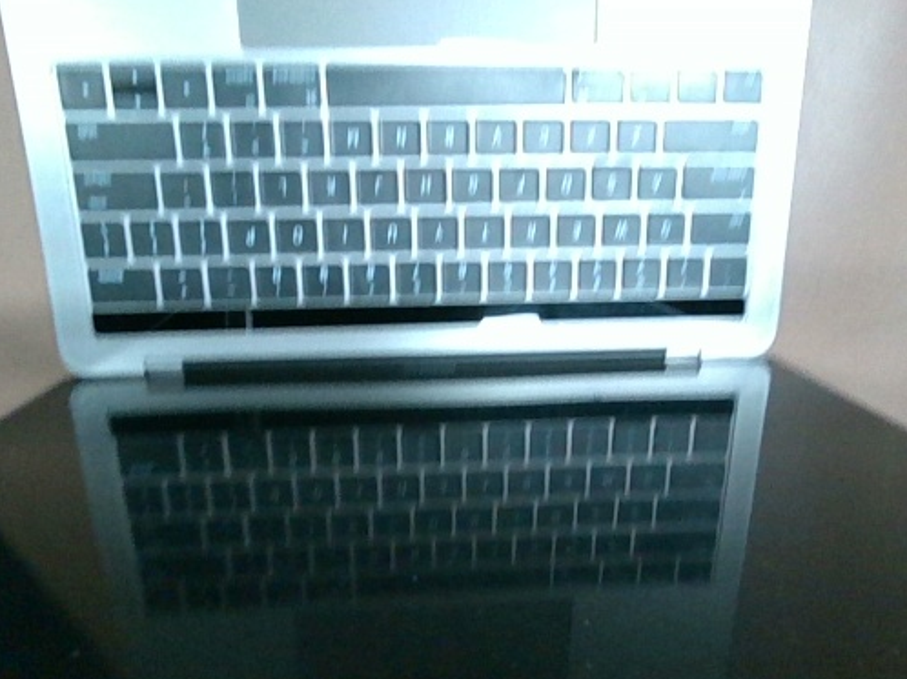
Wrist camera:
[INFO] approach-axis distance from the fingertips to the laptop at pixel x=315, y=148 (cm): 12.1
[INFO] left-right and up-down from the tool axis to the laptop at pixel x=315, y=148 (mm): 43 to the left, 141 up
